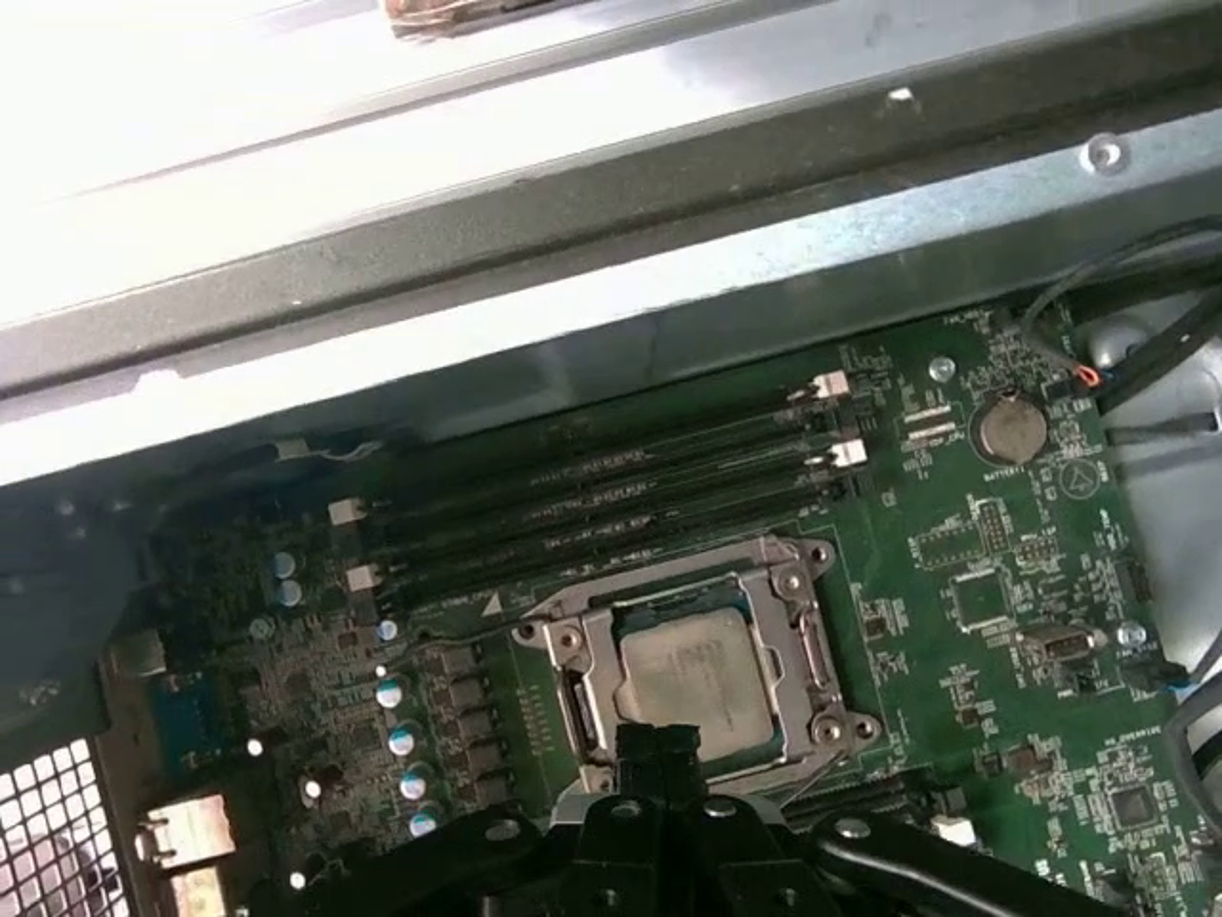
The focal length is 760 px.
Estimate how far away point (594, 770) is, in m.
0.229
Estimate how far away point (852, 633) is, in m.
0.235
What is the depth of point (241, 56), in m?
0.267
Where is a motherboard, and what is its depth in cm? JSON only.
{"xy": [850, 558], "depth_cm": 23.6}
